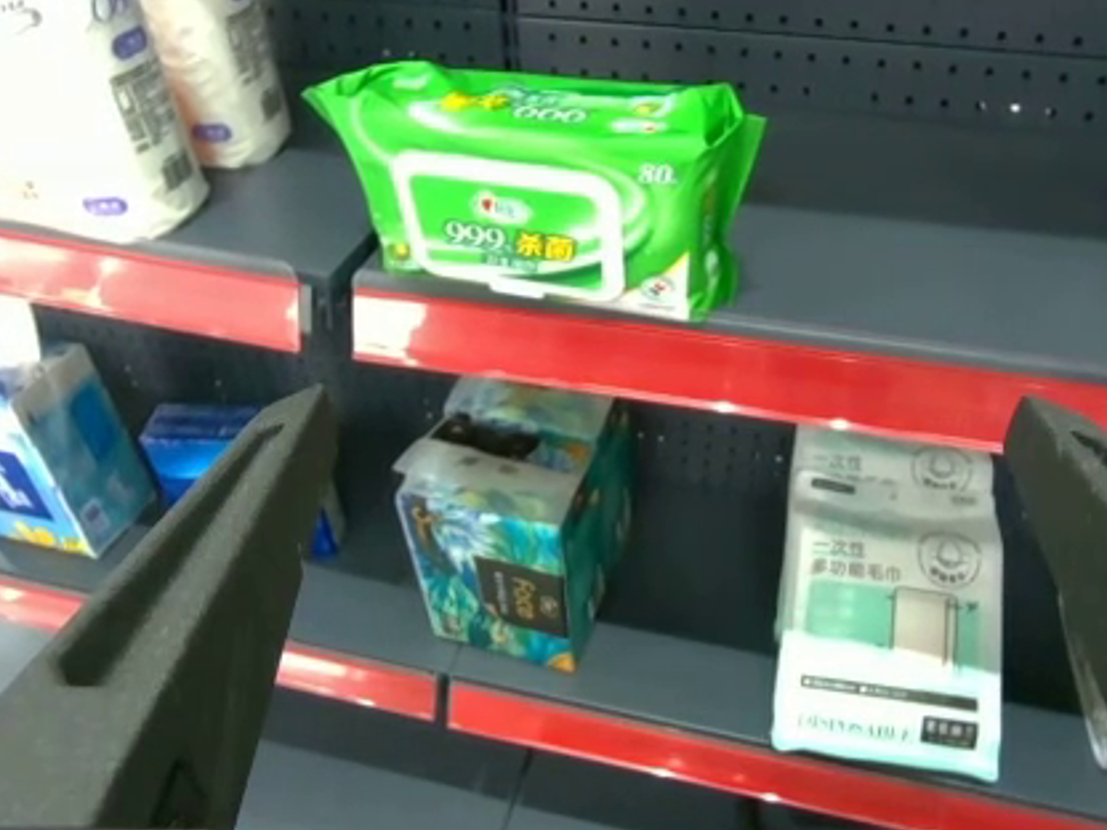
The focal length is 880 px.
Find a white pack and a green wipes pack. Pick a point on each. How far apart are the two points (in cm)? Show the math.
White pack: pixel (892, 607), depth ~ 70.1 cm
Green wipes pack: pixel (546, 182), depth ~ 39.5 cm
Offset in the image plane ~ 35.0 cm
Depth offset = 70.1 - 39.5 = 30.6 cm
Total distance = sqrt(offset in the image plane**2 + depth offset**2) = sqrt(35.0**2 + 30.6**2) = 46.5 cm
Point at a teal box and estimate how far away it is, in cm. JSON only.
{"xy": [517, 541], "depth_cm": 64.0}
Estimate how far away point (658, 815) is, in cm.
100.2
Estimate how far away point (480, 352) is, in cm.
47.0
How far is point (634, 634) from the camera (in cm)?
77.5
